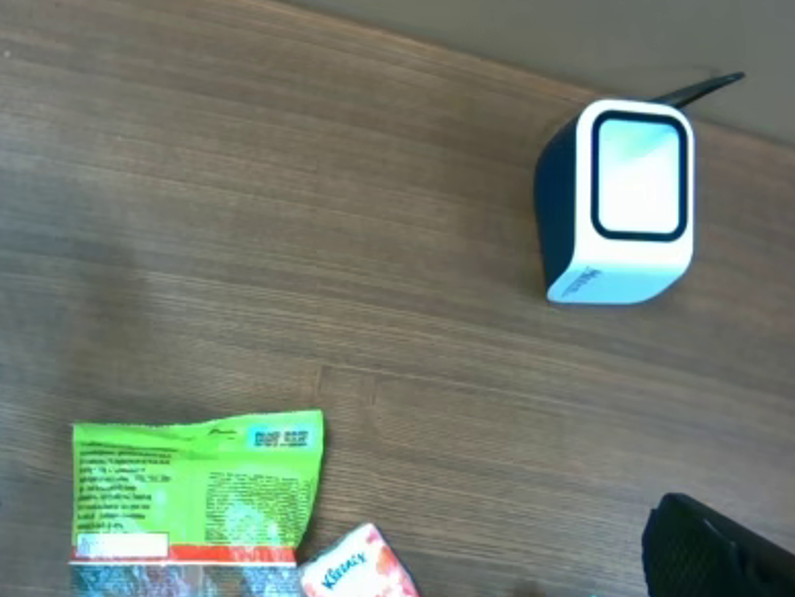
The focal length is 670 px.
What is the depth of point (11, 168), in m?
0.43
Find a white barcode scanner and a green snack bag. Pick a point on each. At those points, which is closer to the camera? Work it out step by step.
White barcode scanner: at (614, 170), depth ≈ 42.8 cm
Green snack bag: at (197, 491), depth ≈ 36.3 cm
Compare the depths: 36.3 < 42.8
Closer to the camera: green snack bag
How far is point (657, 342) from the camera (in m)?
0.48
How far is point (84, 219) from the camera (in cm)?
43.3
